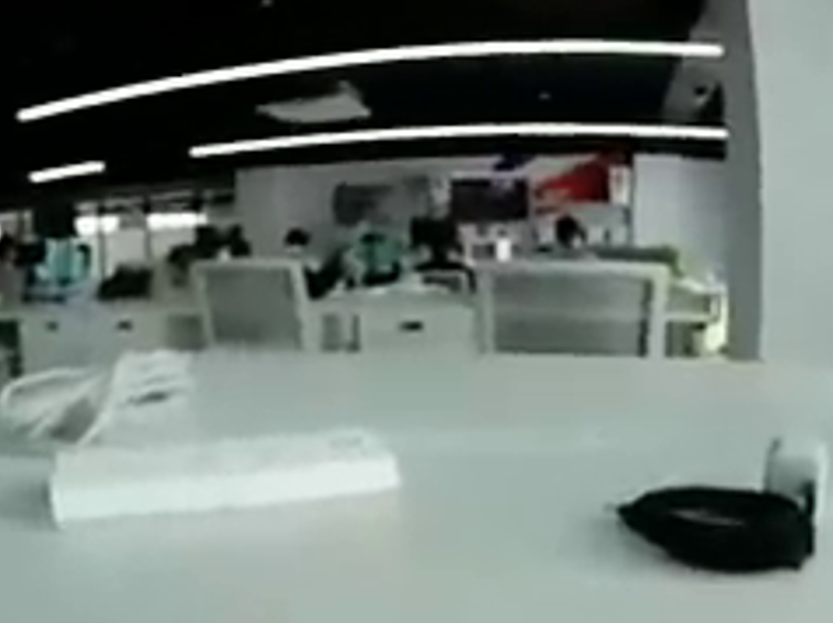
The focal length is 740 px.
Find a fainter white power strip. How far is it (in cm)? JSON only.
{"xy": [222, 474], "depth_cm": 42.4}
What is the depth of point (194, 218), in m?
4.327
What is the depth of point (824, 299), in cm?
241.5
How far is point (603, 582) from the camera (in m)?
0.330
